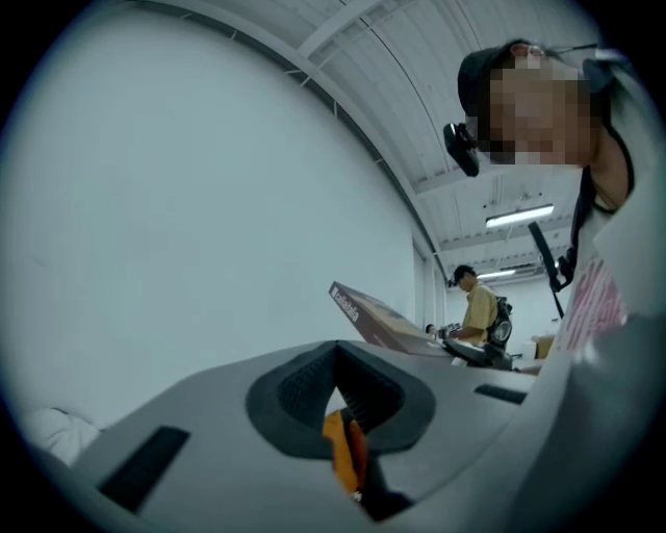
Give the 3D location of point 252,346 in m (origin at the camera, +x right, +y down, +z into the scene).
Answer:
(-0.286, 0.304, 0.509)

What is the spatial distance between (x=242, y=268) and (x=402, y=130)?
176.5 cm

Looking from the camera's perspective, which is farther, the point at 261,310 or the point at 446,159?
the point at 446,159

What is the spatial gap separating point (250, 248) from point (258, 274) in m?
0.12

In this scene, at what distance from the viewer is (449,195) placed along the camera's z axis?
1.87m

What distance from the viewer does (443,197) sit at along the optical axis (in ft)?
6.27

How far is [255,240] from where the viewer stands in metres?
0.62

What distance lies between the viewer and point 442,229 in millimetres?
2627

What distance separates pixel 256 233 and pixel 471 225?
12.024 ft

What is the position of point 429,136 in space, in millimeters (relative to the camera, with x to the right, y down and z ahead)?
(1011, -1296, 1170)

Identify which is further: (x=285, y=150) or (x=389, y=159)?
(x=389, y=159)

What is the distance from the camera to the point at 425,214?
219.0 centimetres

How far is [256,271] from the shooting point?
1.893 feet

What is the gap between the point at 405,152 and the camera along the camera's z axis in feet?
4.50

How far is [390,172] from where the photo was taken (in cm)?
161.8

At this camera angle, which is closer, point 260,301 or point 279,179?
point 260,301

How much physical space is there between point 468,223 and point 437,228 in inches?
26.62

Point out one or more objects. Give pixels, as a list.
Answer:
- book (376,319)
- yellow shirt (480,311)
